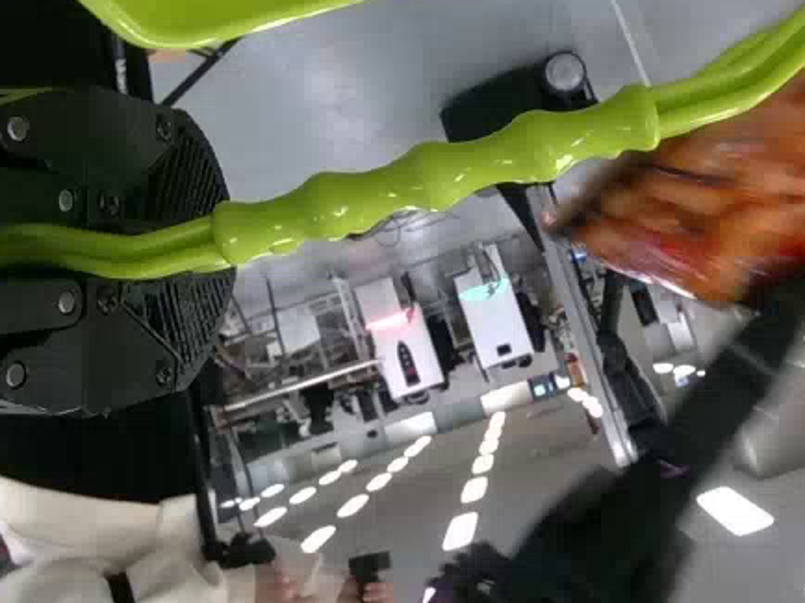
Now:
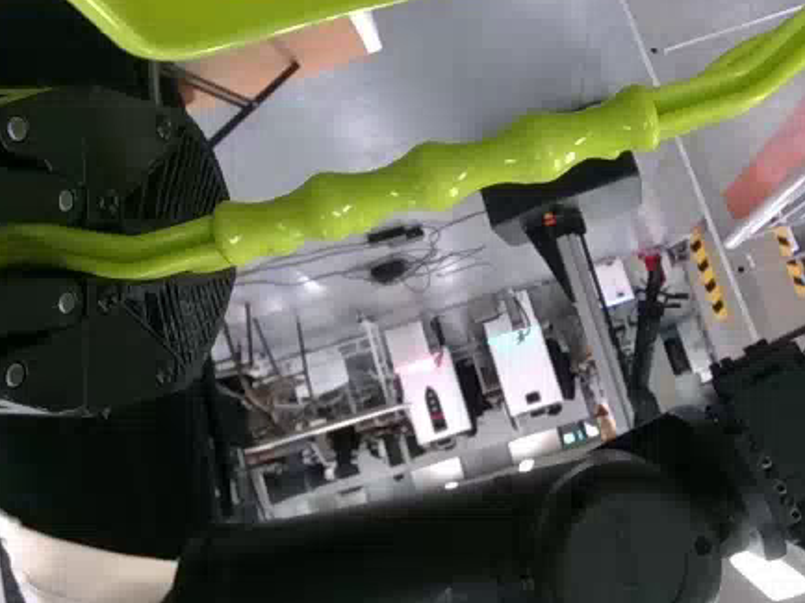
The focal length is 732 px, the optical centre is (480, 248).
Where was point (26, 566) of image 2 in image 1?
[9, 515]
